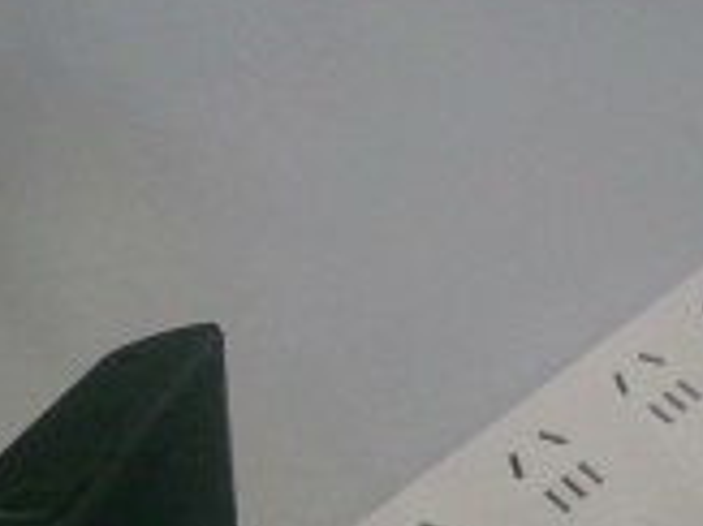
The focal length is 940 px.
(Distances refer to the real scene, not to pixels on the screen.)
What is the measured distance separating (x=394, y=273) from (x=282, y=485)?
91 millimetres

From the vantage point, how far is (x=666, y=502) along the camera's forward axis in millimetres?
228

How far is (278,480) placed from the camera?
0.271 meters

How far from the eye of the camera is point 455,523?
226mm

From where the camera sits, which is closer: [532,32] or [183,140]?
[183,140]

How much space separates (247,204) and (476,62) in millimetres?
133

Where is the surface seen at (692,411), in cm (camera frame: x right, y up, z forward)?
(9.4, -4.1, 24.8)

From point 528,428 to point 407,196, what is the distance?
13.4 cm

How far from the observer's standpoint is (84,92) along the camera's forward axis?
1.310 ft

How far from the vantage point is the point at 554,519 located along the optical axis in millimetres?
226

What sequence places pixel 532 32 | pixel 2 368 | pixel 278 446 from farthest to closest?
pixel 532 32 > pixel 2 368 > pixel 278 446

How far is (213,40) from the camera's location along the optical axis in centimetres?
42.8

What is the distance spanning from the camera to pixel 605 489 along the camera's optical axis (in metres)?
0.231

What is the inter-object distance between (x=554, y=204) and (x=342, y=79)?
4.41 inches

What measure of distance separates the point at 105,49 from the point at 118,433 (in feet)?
1.216

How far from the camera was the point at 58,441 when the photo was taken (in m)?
0.077

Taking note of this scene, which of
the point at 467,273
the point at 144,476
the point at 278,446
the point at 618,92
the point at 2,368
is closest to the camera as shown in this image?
the point at 144,476

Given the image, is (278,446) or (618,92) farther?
(618,92)

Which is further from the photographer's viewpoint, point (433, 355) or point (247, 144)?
point (247, 144)

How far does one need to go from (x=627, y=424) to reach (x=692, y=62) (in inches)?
9.36

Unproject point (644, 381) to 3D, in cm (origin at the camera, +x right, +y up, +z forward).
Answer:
(8.3, -3.3, 25.6)

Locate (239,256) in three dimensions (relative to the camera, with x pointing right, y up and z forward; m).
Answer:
(-0.038, 0.002, 0.334)

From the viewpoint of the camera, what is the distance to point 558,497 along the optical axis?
0.756 ft
